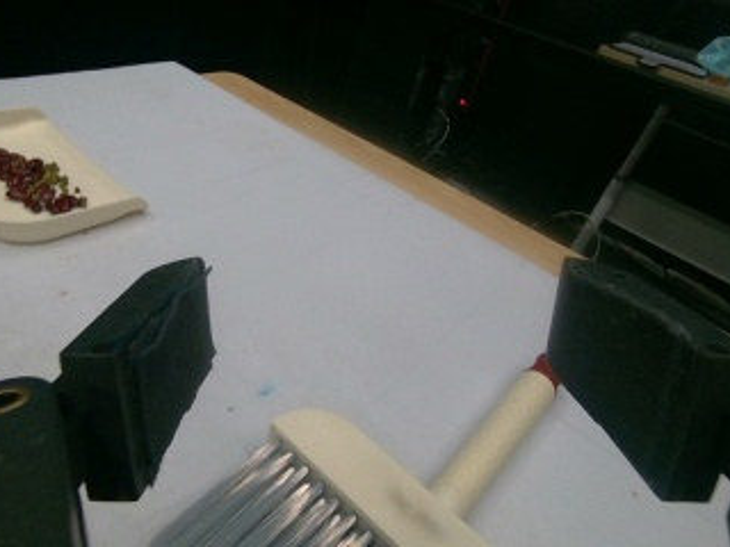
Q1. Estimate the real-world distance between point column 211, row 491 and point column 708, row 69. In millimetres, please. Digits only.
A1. 1310

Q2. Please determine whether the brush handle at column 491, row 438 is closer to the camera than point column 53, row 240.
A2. Yes.

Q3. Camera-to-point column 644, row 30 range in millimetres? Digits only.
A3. 1520

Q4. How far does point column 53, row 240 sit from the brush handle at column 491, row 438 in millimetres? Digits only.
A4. 302

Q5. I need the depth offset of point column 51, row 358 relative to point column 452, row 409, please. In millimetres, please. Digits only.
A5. -40

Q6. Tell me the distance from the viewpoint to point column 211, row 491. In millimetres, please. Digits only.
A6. 203

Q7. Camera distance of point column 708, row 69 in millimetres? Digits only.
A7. 1094

